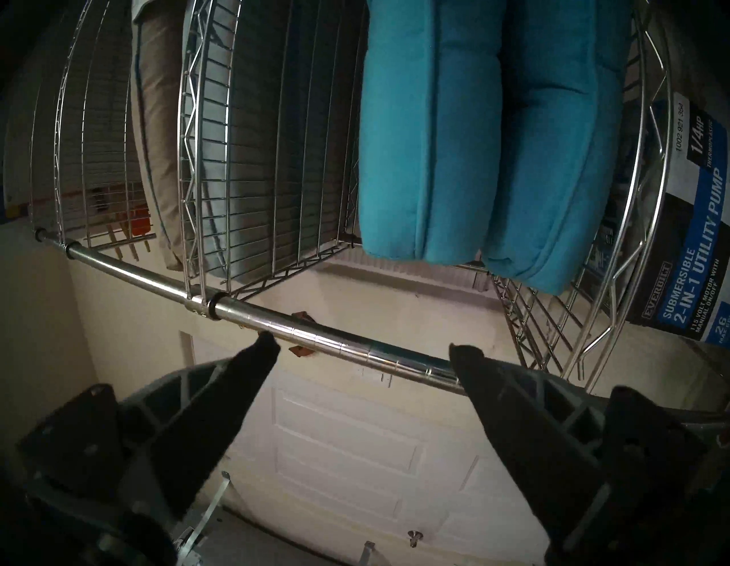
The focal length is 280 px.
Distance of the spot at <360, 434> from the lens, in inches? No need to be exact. 39 inches.
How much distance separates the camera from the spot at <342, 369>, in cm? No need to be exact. 90 centimeters.
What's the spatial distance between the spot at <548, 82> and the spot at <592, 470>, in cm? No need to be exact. 21 centimeters.
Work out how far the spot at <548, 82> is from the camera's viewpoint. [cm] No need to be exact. 15 centimeters.
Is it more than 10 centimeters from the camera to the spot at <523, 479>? No.
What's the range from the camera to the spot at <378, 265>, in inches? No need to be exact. 32 inches.
